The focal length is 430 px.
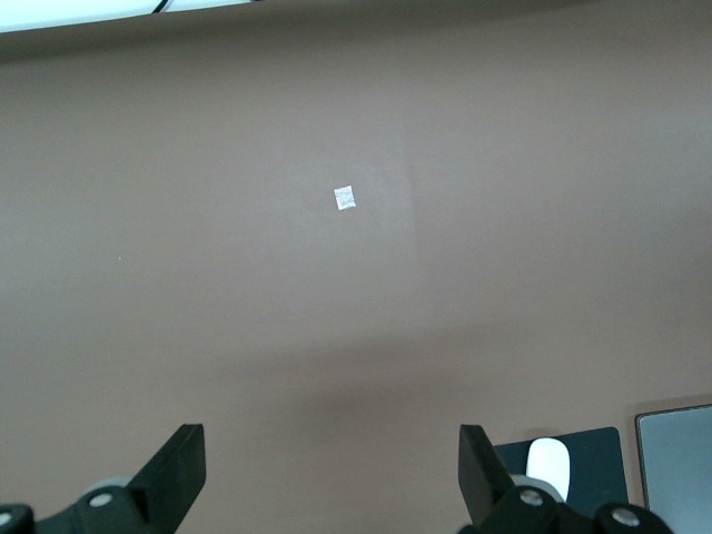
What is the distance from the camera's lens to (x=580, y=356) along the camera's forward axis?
0.608 meters

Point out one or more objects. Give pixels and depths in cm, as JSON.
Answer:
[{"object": "small white scrap", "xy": [345, 197], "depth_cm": 59.9}, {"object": "mouse", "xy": [546, 467], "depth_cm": 60.3}]

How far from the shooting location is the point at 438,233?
0.601 m

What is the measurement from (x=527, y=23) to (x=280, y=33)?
33.9 cm

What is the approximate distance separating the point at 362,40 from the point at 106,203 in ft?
1.381

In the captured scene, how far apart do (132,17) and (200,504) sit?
69.2cm

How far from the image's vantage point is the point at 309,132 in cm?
59.4

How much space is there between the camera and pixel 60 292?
60.6 cm

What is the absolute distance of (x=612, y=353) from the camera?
608 mm

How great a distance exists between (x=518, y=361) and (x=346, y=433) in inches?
10.45

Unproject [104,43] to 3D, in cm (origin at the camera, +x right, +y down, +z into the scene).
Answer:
(-35.2, -31.4, 58.9)

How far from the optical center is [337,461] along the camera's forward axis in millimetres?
615

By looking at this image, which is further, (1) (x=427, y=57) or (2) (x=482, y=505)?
(1) (x=427, y=57)

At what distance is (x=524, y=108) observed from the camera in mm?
591

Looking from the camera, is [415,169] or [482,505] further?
[415,169]

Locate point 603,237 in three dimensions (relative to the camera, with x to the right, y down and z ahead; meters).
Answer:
(0.342, -0.048, 0.600)

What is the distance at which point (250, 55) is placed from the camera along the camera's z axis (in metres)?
0.589
